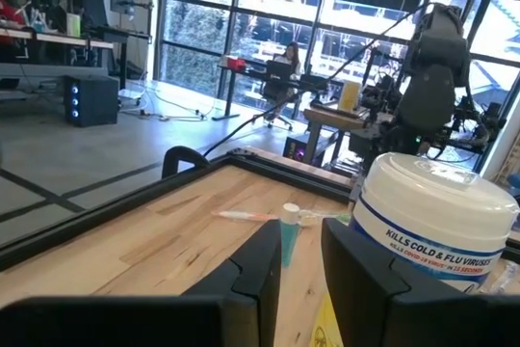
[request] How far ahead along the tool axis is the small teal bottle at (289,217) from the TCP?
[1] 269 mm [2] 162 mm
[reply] 1
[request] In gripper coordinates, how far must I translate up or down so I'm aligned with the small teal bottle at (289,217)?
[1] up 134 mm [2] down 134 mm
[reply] 2
